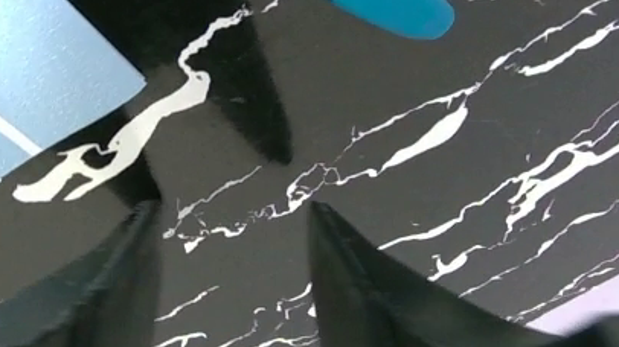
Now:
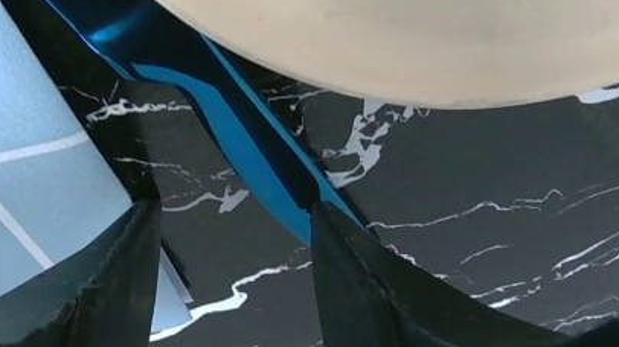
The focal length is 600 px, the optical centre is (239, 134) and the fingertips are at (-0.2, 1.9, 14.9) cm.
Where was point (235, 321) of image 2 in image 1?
[216, 130]
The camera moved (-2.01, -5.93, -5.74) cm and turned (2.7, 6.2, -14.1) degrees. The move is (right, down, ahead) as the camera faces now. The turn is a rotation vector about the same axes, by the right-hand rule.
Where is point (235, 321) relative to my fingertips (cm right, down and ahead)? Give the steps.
In image 1: (216, 130)
Lens distortion: small
Without the rotation = (216, 130) rotated by (-2.7, -6.2, 14.1) degrees = (149, 145)
Parallax in y = 145 - 321 = -176 px
Pixels from centre = 145 - 134 = 11 px
Depth = (focal length * move down - pixels from centre * move ahead) / parallax = (600 * (-5.93) - 11 * (-5.74)) / (-176) = (-3558 - (-63.14)) / (-176) = -3494.86 / (-176) = 19.9 cm
Right of the camera = (x - centre x) * depth / focal length = (235 - 239) * 19.9 / 600 = -0.1 cm
Down from the camera = (y - centre y) * depth / focal length = (321 - 134) * 19.9 / 600 = 6.2 cm
Offset = (right, down, depth) - fingertips = (-0.1, 6.2, 19.9) - (-0.2, 1.9, 14.9) = (0.1, 4.3, 5.0) cm
Would closing now pinch that exact spot? no
